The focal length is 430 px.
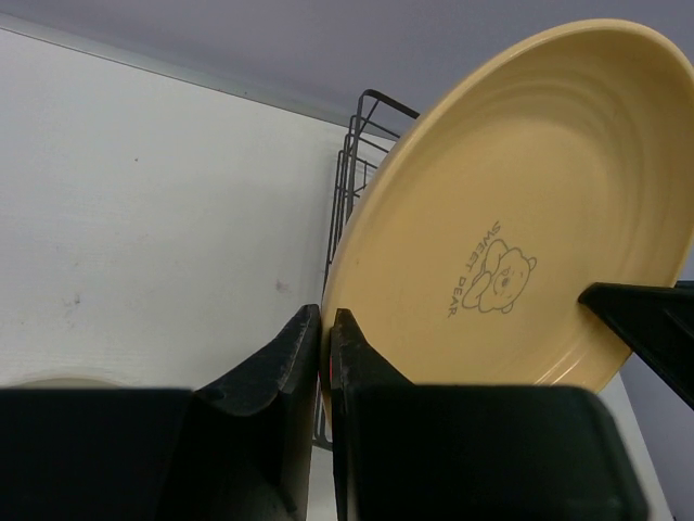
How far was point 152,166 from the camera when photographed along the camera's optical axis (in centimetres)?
44.7

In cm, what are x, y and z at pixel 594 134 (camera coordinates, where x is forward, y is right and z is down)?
(17.9, 10.8, -5.7)

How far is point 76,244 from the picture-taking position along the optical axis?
1.243 ft

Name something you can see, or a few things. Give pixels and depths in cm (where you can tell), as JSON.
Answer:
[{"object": "plate", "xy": [521, 217], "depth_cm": 18.5}, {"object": "rack", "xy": [358, 152]}]

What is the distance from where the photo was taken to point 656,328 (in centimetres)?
20.9

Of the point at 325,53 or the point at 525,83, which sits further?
the point at 325,53

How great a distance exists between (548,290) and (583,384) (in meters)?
0.060

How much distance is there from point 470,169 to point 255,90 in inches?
18.99

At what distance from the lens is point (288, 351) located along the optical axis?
0.100 metres

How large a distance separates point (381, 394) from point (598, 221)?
0.696 feet

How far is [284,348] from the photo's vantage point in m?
0.102

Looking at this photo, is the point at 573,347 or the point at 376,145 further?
the point at 376,145

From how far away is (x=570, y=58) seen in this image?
0.482 feet

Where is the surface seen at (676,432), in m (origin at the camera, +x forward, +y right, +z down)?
(0.695, 0.553, 0.274)

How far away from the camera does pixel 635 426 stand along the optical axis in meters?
0.703

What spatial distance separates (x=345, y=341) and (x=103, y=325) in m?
0.332

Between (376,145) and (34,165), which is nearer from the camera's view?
(34,165)

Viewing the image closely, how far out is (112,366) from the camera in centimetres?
35.6
